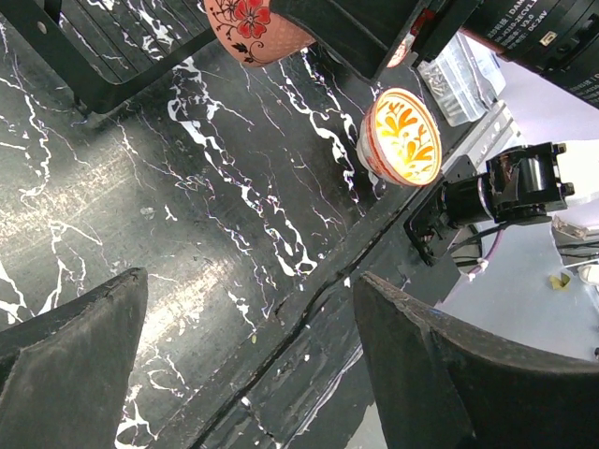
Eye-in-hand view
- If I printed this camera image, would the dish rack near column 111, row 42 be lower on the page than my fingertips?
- No.
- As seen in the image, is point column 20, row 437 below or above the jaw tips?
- Below.
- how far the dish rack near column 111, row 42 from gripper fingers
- 29.5 cm.
